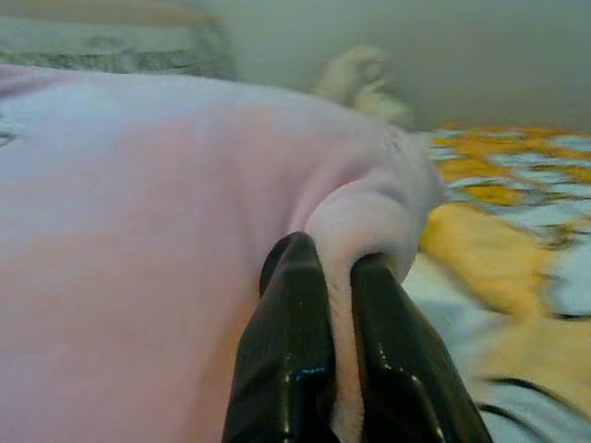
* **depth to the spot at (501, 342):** 12.1 in
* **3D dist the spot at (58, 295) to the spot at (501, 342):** 12.8 in
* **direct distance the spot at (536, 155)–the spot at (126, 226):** 40.9 in
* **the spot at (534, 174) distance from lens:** 30.8 in
